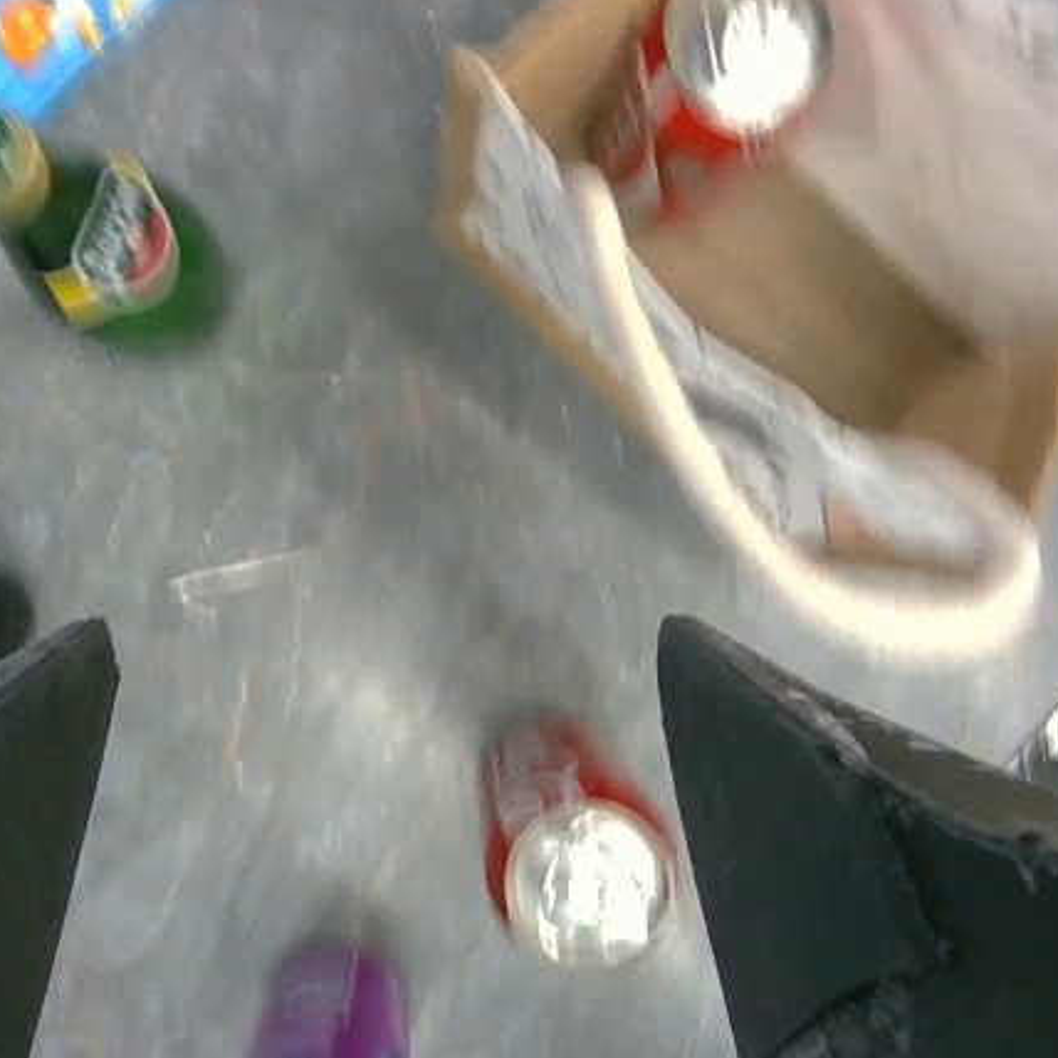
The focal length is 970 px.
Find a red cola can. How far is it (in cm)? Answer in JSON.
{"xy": [582, 868], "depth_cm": 30.9}
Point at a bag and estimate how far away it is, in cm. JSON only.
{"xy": [779, 292], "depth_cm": 41.5}
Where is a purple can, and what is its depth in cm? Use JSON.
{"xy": [334, 1024], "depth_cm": 35.9}
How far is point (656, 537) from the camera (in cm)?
42.1
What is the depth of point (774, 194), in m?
0.415
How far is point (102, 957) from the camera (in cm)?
43.7
